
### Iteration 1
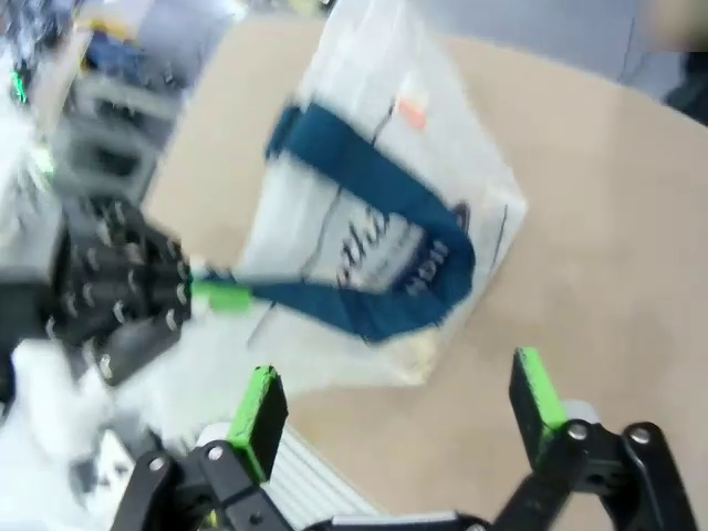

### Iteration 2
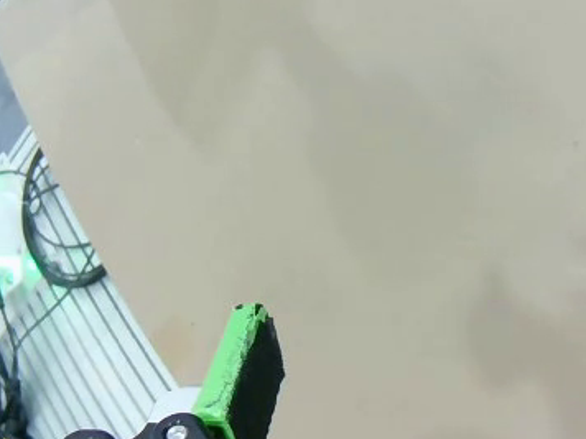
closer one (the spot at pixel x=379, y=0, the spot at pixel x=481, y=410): the spot at pixel x=481, y=410
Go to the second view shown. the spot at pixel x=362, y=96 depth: 493 mm
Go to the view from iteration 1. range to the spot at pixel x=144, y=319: 204 mm
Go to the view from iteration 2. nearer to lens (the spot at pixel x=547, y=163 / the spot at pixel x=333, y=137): the spot at pixel x=547, y=163
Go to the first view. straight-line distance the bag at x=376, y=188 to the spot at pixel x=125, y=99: 2073 mm
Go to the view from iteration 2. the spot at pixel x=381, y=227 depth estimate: 472 mm
